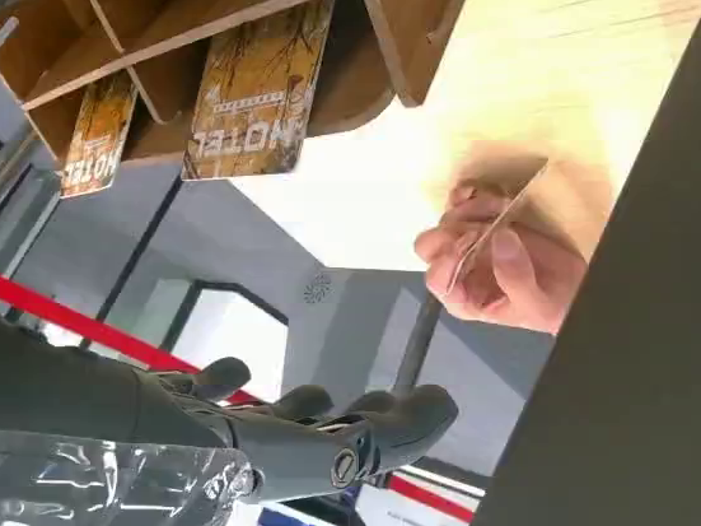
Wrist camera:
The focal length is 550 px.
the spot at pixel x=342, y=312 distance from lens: 133.7 centimeters.
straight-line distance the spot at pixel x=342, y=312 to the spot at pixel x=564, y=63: 110.1 centimeters.
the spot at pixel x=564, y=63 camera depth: 26.4 centimeters.
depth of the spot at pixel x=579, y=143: 30.9 centimeters.
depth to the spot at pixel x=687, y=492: 7.1 centimeters.
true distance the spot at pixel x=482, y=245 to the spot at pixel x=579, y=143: 7.5 centimeters.
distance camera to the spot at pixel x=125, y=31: 17.4 centimeters.
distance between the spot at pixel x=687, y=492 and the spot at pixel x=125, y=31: 18.7 centimeters.
